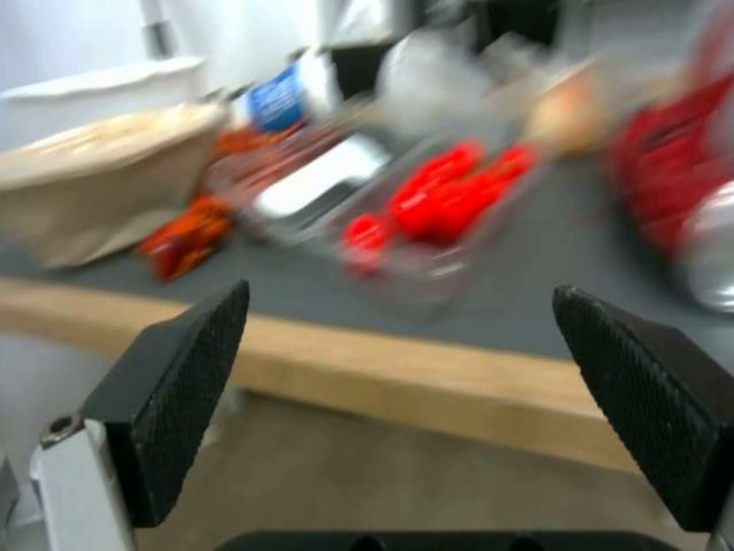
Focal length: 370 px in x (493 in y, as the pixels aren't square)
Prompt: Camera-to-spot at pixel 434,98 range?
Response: 40.7 centimetres

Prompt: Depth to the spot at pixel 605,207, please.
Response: 27.4 centimetres

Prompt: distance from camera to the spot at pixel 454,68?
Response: 39.7 centimetres

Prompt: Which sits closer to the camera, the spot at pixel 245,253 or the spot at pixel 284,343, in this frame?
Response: the spot at pixel 284,343

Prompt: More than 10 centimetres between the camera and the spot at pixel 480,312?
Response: yes

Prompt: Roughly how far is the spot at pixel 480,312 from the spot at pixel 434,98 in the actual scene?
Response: 26.2 centimetres

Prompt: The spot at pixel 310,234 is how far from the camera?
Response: 23.7 centimetres

